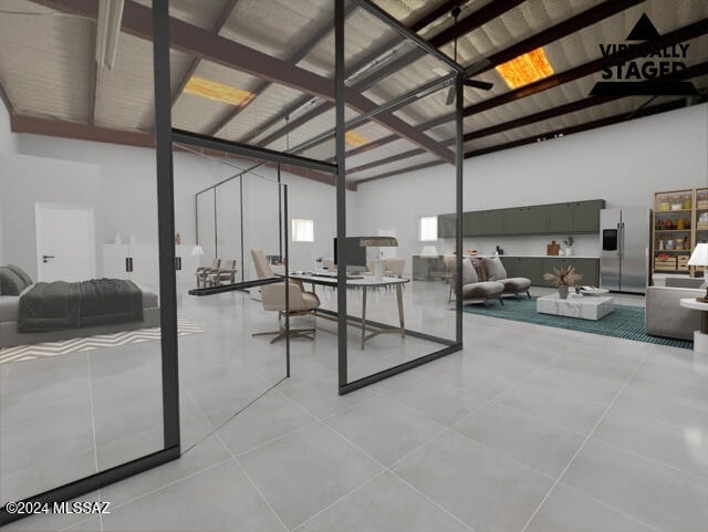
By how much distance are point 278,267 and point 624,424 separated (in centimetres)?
273

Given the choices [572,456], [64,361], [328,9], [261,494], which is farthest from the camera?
[328,9]

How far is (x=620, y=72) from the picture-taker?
591 centimetres

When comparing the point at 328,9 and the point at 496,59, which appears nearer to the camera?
the point at 328,9

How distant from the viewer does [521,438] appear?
1863 mm

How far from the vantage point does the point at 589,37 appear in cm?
501

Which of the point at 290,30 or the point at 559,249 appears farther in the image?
the point at 559,249

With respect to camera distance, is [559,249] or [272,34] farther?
[559,249]

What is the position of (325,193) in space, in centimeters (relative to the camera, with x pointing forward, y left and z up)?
(291, 25, 64)

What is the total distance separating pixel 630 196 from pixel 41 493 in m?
9.87

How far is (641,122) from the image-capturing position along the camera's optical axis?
716 cm

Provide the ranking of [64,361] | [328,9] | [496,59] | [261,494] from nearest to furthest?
1. [261,494]
2. [64,361]
3. [328,9]
4. [496,59]

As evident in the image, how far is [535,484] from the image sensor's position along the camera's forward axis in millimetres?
1501

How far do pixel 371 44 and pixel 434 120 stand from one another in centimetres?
130

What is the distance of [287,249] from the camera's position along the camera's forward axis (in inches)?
122

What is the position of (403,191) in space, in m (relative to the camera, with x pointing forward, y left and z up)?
(11.73, -1.75, 2.63)

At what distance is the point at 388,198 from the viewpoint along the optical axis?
1210 centimetres

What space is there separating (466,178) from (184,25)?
834 cm

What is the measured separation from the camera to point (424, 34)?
5.12 meters

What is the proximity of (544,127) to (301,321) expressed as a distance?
7602 mm

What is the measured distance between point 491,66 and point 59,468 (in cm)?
696

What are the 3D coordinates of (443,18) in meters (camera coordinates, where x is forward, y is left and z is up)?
(4.73, -1.27, 3.54)

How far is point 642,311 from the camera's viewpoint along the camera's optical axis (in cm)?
529
